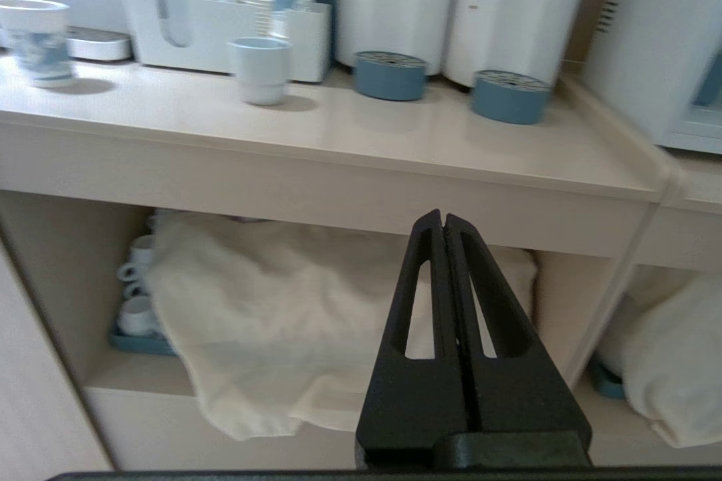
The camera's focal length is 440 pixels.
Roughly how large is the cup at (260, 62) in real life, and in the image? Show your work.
Actual size ≈ 9.2 cm
Edge pixels: (260, 37), (260, 104)
Size in the image = 104 − 37 = 67 px
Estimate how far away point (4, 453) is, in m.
0.854
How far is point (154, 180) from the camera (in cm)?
51.9
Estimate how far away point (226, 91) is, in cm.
62.3
